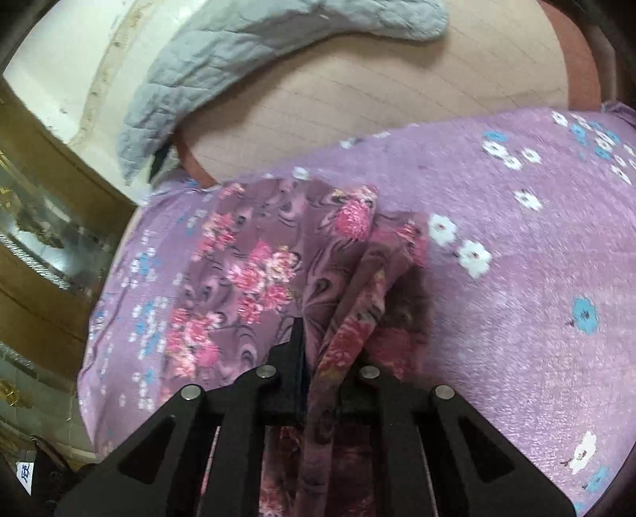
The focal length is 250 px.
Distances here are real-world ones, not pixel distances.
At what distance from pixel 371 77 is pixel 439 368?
0.296m

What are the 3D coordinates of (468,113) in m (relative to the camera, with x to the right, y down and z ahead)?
(0.183, -0.178, 0.211)

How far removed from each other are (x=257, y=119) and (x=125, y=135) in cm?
27.9

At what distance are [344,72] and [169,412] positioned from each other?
329 millimetres

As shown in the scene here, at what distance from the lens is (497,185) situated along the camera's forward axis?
151 mm

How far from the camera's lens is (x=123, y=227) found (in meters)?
0.973

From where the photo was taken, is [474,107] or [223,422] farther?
[474,107]

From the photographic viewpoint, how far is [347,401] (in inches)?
2.67

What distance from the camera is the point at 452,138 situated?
0.655ft

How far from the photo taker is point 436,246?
15.9cm

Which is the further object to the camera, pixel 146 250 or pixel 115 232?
pixel 115 232

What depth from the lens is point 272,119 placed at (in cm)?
30.4

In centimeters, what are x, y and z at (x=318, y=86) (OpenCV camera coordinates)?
(0.4, -22.0, 24.9)

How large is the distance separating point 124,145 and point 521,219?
60.2 centimetres

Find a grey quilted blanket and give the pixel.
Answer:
[258, 56]

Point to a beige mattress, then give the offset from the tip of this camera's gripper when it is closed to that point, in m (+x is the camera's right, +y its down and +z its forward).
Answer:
[398, 119], offset (0.102, -0.214, 0.127)

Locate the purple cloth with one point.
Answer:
(537, 278)

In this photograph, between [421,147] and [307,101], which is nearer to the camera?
[421,147]

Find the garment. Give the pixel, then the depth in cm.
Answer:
[247,275], 17.2 cm

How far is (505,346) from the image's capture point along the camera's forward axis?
0.103 m

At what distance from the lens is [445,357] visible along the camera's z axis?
122 mm
